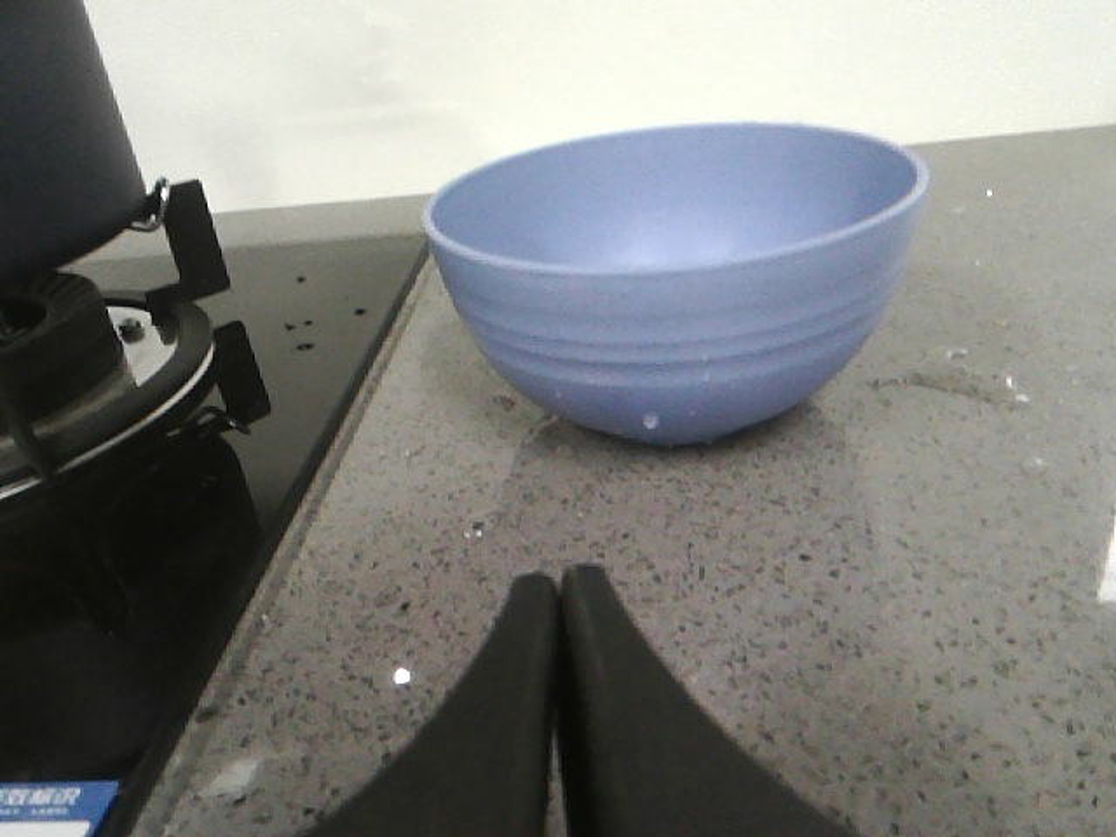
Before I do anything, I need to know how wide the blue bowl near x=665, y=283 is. The real-world width of the blue bowl near x=665, y=283 is close to 120 millimetres.
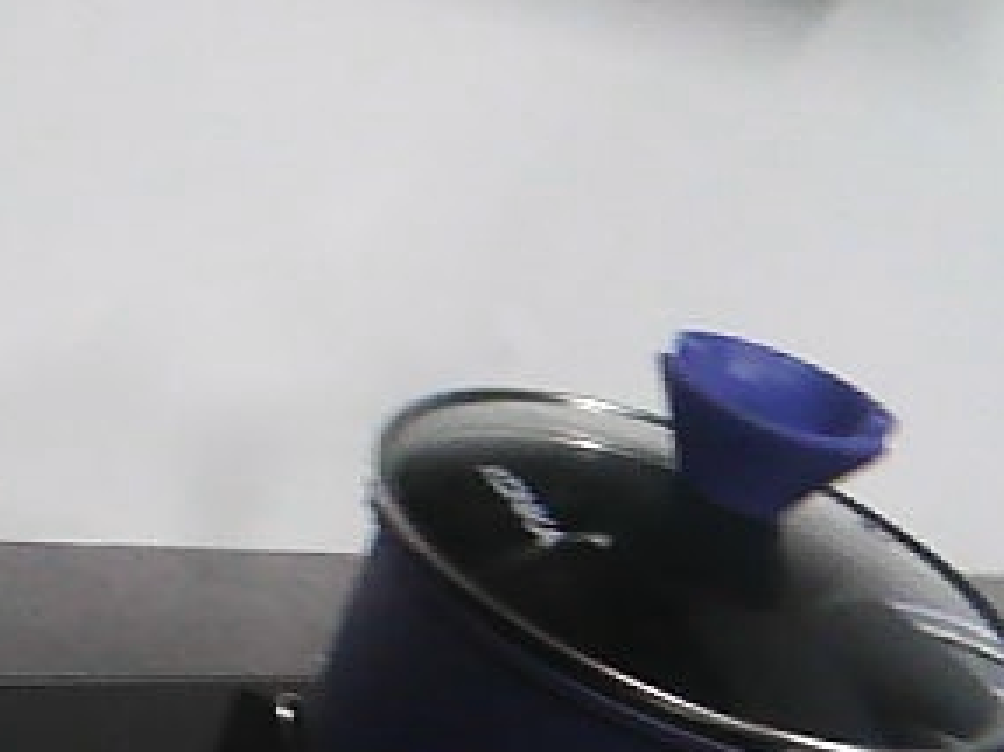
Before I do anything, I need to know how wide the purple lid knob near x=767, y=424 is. The real-world width of the purple lid knob near x=767, y=424 is close to 44 millimetres.
